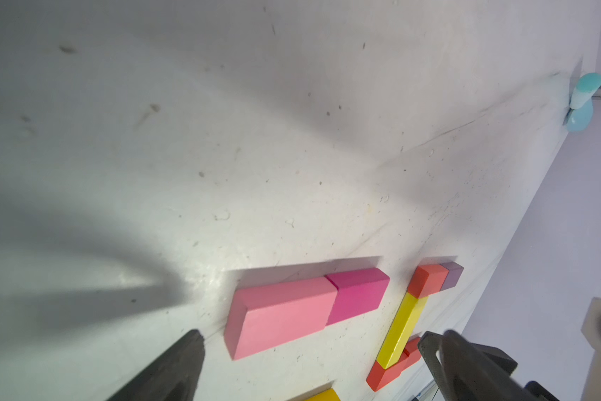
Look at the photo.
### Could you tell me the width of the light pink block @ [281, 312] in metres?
0.03 m

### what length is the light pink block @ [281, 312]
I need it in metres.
0.06 m

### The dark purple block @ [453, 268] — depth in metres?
0.30 m

